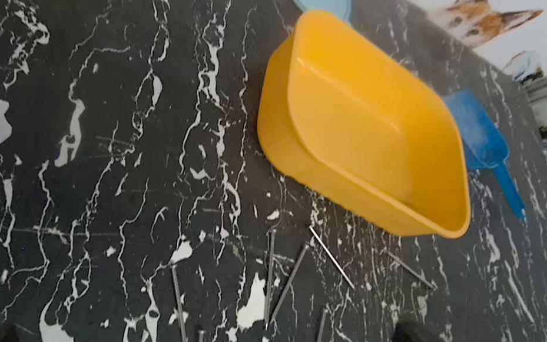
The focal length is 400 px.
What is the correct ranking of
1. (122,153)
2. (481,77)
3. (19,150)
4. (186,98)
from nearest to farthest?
(19,150), (122,153), (186,98), (481,77)

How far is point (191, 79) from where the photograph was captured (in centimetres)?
35.0

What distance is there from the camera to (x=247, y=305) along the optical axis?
32.7 cm

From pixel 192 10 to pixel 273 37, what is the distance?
0.340 feet

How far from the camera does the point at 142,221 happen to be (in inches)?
11.31

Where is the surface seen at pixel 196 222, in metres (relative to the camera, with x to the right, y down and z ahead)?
(-0.063, 0.037, 0.316)

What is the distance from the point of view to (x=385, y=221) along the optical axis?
16.03 inches

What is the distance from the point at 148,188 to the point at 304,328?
0.565 ft

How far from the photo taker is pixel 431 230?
1.315 feet

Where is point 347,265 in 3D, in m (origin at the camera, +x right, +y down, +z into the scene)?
(0.066, 0.082, 0.410)

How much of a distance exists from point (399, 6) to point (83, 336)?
626 millimetres

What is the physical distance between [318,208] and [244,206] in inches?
3.49

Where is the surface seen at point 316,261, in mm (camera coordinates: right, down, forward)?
(35, 74, 386)

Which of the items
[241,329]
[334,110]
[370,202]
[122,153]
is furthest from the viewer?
[334,110]

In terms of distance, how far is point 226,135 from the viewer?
35.9 centimetres

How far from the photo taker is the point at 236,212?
0.34 metres

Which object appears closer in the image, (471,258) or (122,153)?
(122,153)

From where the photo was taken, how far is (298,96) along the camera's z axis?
42.8cm

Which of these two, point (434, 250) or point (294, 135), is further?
point (434, 250)

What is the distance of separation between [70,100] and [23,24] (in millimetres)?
66

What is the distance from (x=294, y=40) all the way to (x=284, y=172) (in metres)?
0.11

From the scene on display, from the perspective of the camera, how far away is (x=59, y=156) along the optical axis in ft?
0.85

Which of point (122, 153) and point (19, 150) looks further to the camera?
point (122, 153)
